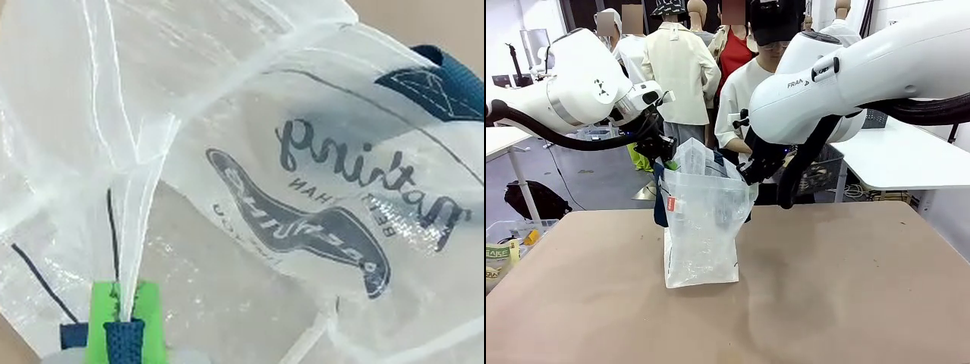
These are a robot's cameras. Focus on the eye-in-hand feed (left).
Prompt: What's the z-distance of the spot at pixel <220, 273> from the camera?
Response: Its depth is about 0.409 m.

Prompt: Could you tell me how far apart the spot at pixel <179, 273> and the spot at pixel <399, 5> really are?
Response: It's about 0.304 m.

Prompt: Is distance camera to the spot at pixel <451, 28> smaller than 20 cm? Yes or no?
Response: No

